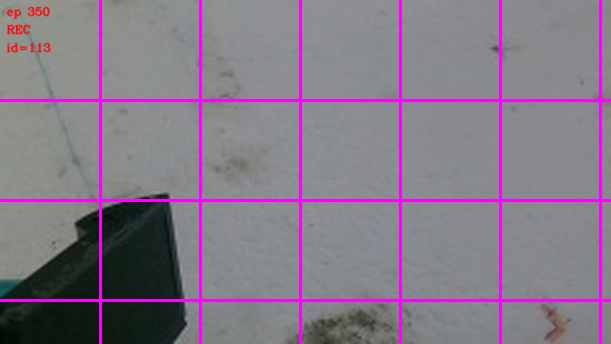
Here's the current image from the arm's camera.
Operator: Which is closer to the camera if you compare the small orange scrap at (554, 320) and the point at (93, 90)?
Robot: The small orange scrap at (554, 320)
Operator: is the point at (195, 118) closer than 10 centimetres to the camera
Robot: No
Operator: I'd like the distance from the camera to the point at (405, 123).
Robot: 19.6 centimetres
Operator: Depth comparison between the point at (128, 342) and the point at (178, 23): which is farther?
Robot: The point at (178, 23)
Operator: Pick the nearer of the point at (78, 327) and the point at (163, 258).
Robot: The point at (78, 327)
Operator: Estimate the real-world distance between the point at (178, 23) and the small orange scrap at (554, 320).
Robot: 20.2 centimetres
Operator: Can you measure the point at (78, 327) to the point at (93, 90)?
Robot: 16.5 centimetres
